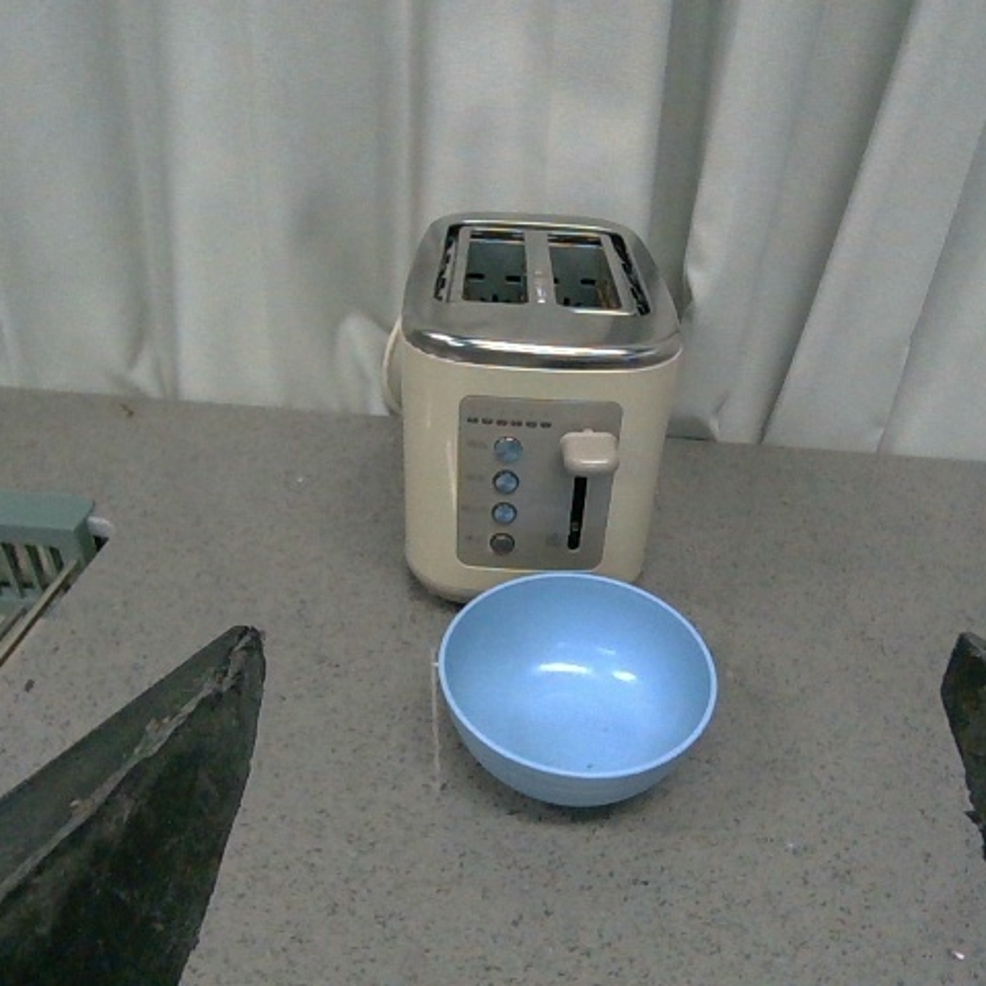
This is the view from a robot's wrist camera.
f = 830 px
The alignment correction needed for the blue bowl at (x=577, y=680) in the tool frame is 0.02 meters to the right and 0.25 meters down.
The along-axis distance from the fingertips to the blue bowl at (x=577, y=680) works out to 0.27 meters.
